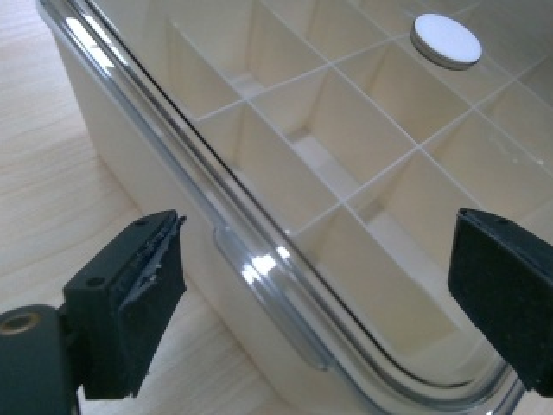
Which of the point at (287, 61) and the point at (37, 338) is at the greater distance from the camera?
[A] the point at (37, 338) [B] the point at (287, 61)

B

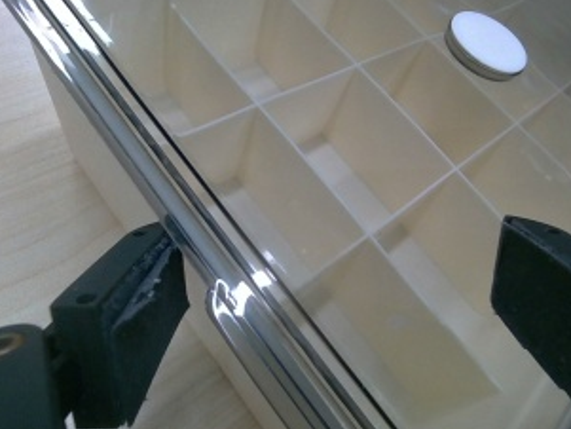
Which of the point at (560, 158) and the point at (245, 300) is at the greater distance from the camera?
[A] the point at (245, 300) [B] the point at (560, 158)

B

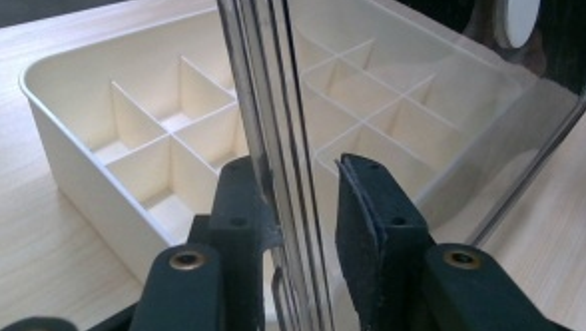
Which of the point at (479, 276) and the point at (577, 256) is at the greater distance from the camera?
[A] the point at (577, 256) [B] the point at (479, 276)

A

